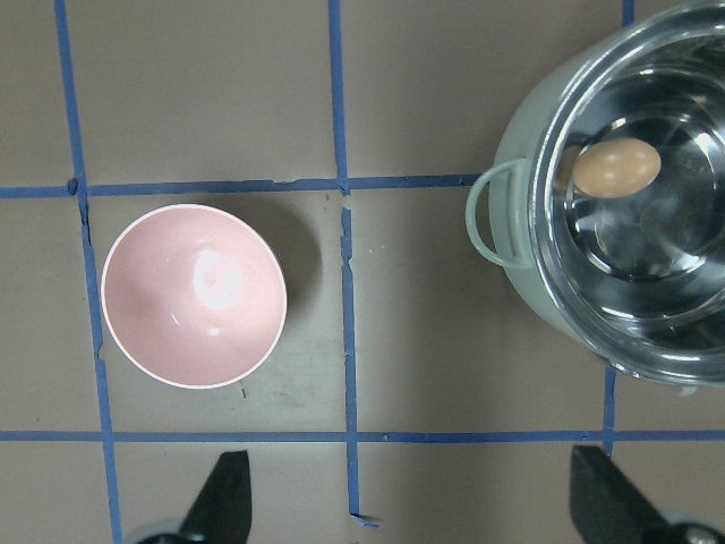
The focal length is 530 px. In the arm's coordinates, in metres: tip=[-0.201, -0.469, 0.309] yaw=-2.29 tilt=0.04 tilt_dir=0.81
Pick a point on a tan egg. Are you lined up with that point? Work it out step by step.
Tan egg: pixel (615, 169)
Spot straight below the gripper: (396, 297)
Offset right in the image ≈ 0.156 m
Offset up in the image ≈ 0.104 m
Image right, in the arm's axes = (cos(yaw), sin(yaw)) = (cos(-2.29), sin(-2.29)) = (-0.659, -0.752)
Image up, in the arm's axes = (-sin(yaw), cos(yaw)) = (0.752, -0.659)
Move = offset right * image right + offset up * image up = 0.156 * (-0.659, -0.752) + 0.104 * (0.752, -0.659) = (-0.025, -0.186) m
Goal = tip + move = (-0.201, -0.469) + (-0.025, -0.186) = (-0.226, -0.655) m
Length of the move = sqrt((-0.025)^2 + (-0.186)^2) = 0.188 m
Lined up (within 0.02 m)? 0.188 >= 0.02, so no
